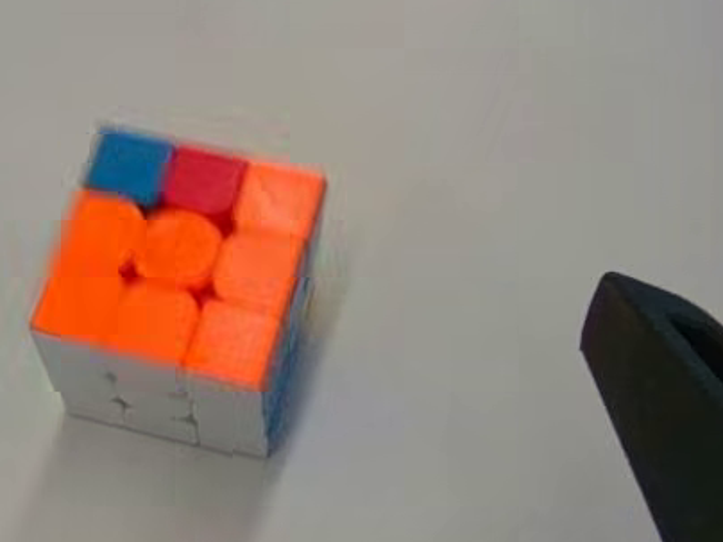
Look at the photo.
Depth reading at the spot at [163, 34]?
Approximately 357 mm.

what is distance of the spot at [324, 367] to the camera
It's about 312 mm away.

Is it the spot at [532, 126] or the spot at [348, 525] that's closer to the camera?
The spot at [348, 525], it seems.

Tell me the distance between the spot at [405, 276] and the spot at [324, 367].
About 34 mm apart.

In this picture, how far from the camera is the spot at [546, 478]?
About 303 mm from the camera.

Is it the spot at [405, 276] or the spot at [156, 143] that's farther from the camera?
My answer is the spot at [405, 276].

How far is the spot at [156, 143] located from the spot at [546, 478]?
roughly 127 mm

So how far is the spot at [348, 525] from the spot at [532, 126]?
Straight line: 127 mm.

